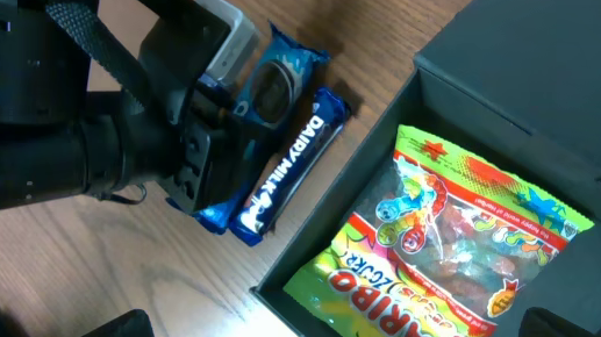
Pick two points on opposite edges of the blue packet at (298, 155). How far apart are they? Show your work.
Actual size ≈ 14.3 cm
Edge pixels: (243, 241), (338, 96)
Size in pixels = √((338 - 243)² + (241 - 96)²) = 173 px
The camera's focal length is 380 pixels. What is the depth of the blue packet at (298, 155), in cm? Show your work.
Distance from the camera = focal length × actual size / size in pixels = 380 × 14.3 / 173 = 31.4 cm
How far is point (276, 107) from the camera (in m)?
0.30
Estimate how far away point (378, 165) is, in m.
0.29
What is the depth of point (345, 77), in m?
0.33
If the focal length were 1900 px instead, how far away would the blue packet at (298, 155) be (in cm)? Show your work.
Distance from the camera = focal length × actual size / size in pixels = 1900 × 14.3 / 173 = 157.1 cm
